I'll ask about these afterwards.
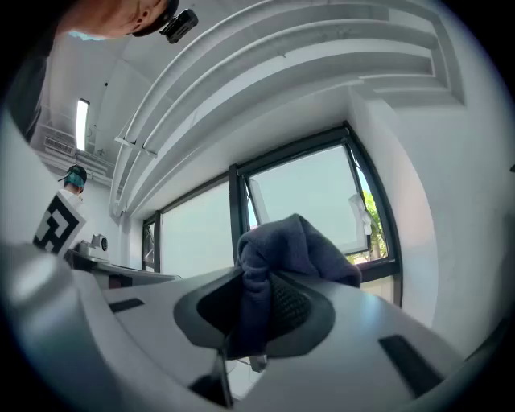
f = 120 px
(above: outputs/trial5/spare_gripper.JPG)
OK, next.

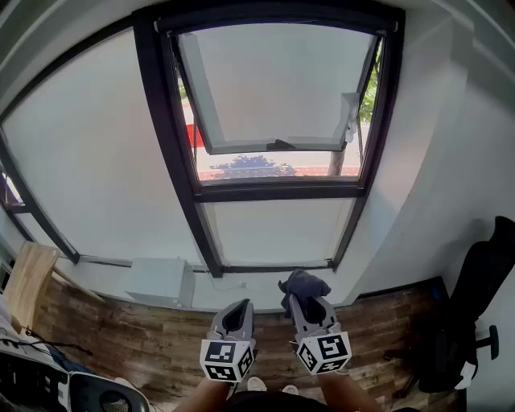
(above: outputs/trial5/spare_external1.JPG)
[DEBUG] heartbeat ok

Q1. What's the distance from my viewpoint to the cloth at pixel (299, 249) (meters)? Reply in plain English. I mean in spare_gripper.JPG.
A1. The distance between the lens and the cloth at pixel (299, 249) is 0.081 meters.

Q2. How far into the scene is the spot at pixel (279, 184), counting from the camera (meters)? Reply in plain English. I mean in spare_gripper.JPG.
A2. The camera is separated from the spot at pixel (279, 184) by 0.919 meters.

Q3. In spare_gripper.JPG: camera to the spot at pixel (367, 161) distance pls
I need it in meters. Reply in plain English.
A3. The spot at pixel (367, 161) appears at a camera distance of 0.515 meters.

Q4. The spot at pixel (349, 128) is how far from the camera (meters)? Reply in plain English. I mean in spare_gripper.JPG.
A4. The camera sees the spot at pixel (349, 128) at a depth of 0.580 meters.

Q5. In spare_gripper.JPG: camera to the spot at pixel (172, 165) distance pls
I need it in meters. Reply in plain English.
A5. The spot at pixel (172, 165) is at a depth of 0.977 meters.

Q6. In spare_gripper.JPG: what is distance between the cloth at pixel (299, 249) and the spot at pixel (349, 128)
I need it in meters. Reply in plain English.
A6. The distance separating the cloth at pixel (299, 249) and the spot at pixel (349, 128) is roughly 0.903 meters.

